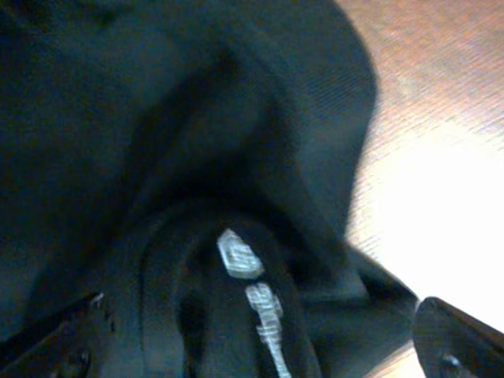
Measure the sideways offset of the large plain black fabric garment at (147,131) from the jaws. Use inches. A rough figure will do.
Best guess: 2 inches to the left.

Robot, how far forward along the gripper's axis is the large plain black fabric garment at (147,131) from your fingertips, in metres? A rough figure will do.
About 0.07 metres along the axis.

